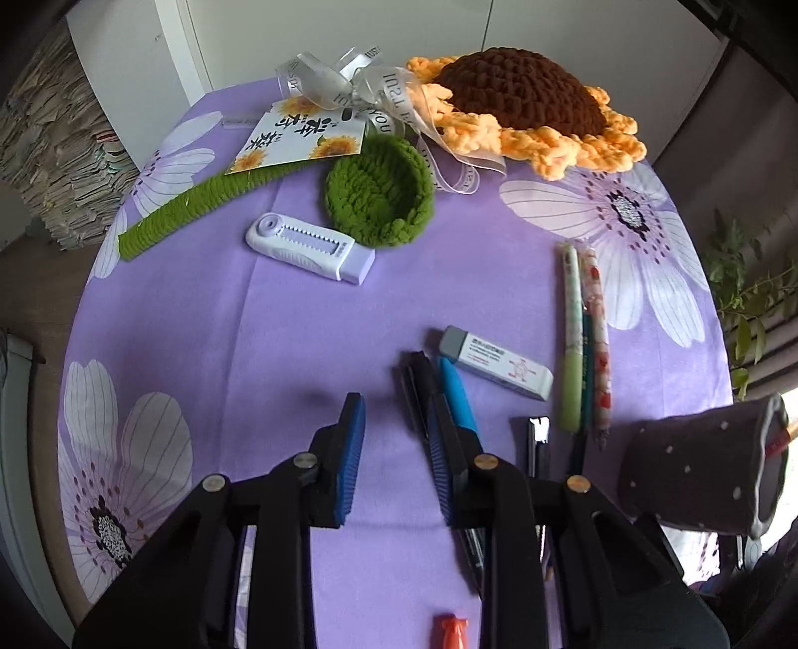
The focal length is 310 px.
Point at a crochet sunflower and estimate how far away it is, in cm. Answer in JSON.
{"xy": [524, 105], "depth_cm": 14.4}
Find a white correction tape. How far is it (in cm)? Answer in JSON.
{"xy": [308, 247], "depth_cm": 15.4}
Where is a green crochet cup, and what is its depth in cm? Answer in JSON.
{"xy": [379, 197], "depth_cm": 16.7}
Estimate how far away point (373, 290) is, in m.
0.16
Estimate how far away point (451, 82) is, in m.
0.17
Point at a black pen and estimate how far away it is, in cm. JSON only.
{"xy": [417, 384], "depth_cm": 14.0}
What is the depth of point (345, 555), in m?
0.11
